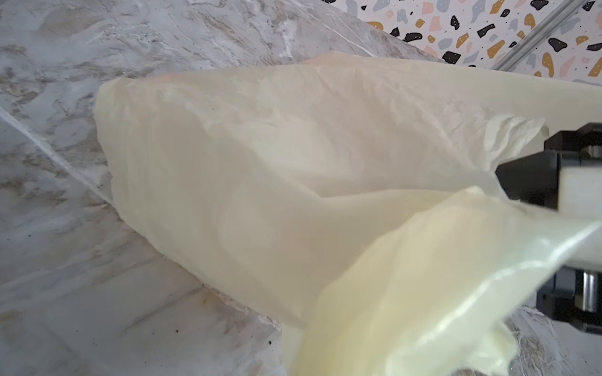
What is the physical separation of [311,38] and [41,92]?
366 millimetres

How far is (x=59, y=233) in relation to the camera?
0.801ft

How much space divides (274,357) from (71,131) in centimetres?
24.1

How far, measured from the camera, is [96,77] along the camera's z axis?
312 mm

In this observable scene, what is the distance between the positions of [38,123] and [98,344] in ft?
0.55

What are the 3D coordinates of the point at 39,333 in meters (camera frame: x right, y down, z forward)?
(-0.159, 0.084, 0.215)

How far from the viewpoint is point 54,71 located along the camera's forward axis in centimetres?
29.8

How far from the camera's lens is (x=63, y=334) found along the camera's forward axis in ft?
0.72

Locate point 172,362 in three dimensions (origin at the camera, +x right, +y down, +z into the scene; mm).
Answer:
(-89, 114, 236)

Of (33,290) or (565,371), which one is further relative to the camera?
(565,371)

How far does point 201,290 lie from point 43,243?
109 mm

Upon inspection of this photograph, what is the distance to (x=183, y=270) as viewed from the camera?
0.27 meters

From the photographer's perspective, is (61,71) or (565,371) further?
(565,371)

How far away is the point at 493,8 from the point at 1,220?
35.73 inches

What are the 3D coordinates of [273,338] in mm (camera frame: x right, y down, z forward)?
(-22, 118, 273)

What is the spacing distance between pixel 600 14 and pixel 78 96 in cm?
101.3

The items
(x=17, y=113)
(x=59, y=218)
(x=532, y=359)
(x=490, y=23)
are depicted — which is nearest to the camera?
(x=59, y=218)

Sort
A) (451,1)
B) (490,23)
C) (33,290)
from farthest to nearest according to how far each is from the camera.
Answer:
1. (490,23)
2. (451,1)
3. (33,290)

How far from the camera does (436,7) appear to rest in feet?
2.24

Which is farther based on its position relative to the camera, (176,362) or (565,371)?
(565,371)

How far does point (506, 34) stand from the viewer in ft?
2.52

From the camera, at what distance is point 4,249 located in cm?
22.7

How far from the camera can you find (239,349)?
25.9 cm
